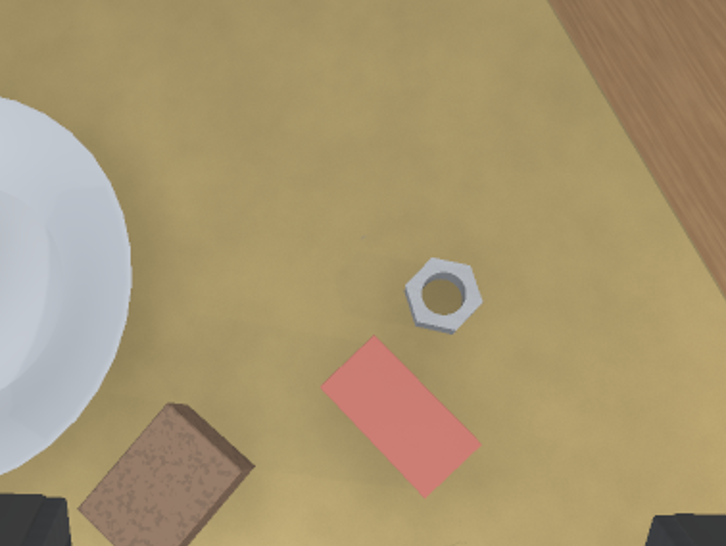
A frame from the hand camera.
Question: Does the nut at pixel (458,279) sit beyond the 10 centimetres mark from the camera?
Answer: yep

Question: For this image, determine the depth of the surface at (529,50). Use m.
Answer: 0.394 metres

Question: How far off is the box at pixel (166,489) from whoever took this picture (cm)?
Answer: 31.5 centimetres

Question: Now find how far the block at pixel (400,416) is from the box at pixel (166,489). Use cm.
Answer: 11.1 centimetres

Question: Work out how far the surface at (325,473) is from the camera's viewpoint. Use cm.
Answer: 35.2 centimetres

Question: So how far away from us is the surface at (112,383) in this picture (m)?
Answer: 0.363 metres

